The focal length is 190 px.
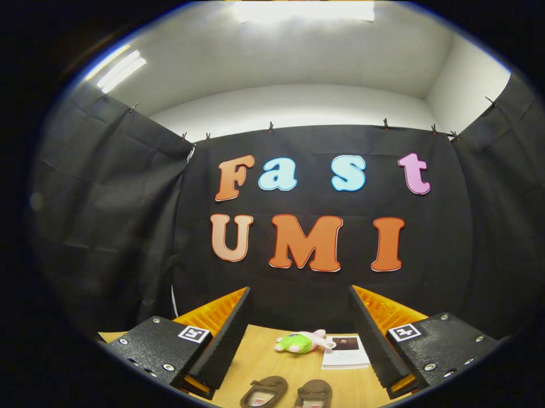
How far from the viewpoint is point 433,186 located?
70.4cm

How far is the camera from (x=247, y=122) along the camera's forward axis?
177.3cm

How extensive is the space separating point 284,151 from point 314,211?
497mm

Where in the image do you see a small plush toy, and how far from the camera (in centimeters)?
[301,343], 44.3 centimeters

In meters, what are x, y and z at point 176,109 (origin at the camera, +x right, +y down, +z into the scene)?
(-1.708, -1.826, 2.468)

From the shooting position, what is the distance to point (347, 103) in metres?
1.59

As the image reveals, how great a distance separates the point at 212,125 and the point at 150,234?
5.070 feet

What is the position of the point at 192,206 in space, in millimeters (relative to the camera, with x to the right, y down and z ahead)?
(-558, 15, 1216)

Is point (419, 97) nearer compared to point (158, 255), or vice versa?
point (158, 255)

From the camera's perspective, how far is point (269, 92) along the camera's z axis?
6.377 feet

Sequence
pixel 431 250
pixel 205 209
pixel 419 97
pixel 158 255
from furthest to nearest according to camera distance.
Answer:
pixel 419 97 > pixel 205 209 > pixel 158 255 > pixel 431 250

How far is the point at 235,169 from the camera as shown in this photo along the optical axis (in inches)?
48.22

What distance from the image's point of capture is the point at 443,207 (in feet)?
2.14

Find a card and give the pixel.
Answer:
(345, 351)

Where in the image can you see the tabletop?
(251, 357)

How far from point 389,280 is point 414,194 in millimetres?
513

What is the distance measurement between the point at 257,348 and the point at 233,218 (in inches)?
31.64

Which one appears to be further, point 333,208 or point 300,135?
point 300,135

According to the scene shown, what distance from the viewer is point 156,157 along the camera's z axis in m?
1.16

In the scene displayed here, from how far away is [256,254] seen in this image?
95.3 cm
